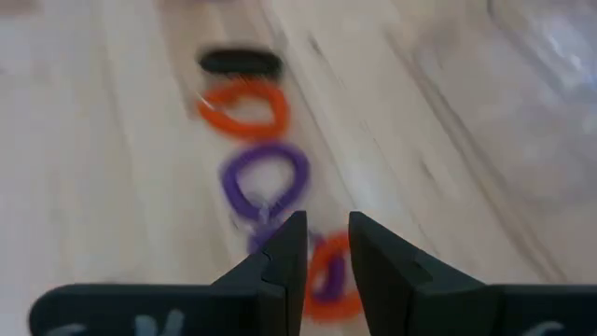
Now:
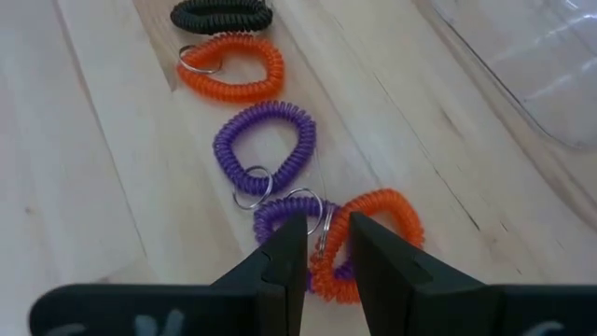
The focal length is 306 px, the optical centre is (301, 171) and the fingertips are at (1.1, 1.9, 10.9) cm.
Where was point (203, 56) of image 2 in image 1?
[220, 95]
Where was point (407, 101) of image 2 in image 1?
[392, 151]
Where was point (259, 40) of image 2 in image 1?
[270, 86]
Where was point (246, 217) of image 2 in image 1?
[241, 237]
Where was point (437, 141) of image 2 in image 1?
[416, 189]
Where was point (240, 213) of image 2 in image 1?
[236, 233]
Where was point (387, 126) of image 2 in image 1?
[373, 171]
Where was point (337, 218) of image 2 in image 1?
[321, 245]
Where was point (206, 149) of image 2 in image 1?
[212, 174]
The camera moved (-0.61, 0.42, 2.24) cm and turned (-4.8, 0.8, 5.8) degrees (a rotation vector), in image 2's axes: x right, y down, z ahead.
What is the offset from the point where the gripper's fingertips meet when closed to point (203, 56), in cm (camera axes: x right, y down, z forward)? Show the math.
Match in image 1: (220, 95)
Lens distortion: small
Corrected for the turn = (220, 95) rotated by (4.8, -0.8, -5.8) degrees = (205, 76)
Disparity in y = 76 - 56 = 20 px
Pixels from centre = 76 - 171 = -95 px
Depth = (focal length · move down - pixels from centre · move ahead) / disparity = (306 · 0.42 - (-95) · 2.24) / 20 = (128.52 - (-212.8)) / 20 = 341.32 / 20 = 17.1 cm
Right of the camera = (x - centre x) · depth / focal length = (203 - 301) · 17.1 / 306 = -5.5 cm
Down from the camera = (y - centre y) · depth / focal length = (56 - 171) · 17.1 / 306 = -6.4 cm
Offset = (right, down, depth) - fingertips = (-5.5, -6.4, 17.1) - (1.1, 1.9, 10.9) = (-6.6, -8.3, 6.2) cm
Between the fingers? no
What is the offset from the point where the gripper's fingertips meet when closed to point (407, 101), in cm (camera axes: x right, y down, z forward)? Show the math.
Match in image 1: (392, 151)
Lens distortion: small
Corrected for the turn = (392, 151) rotated by (4.8, -0.8, -5.8) degrees = (384, 116)
Disparity in x = 384 - 407 = -23 px
Pixels from centre = 384 - 301 = 83 px
Depth = (focal length · move right - pixels from centre · move ahead) / disparity = (306 · (-0.61) - 83 · 2.24) / (-23) = (-186.66 - 185.92) / (-23) = -372.58 / (-23) = 16.2 cm
Right of the camera = (x - centre x) · depth / focal length = (407 - 301) · 16.2 / 306 = 5.6 cm
Down from the camera = (y - centre y) · depth / focal length = (101 - 171) · 16.2 / 306 = -3.7 cm
Offset = (right, down, depth) - fingertips = (5.6, -3.7, 16.2) - (1.1, 1.9, 10.9) = (4.5, -5.6, 5.3) cm
Between the fingers? no
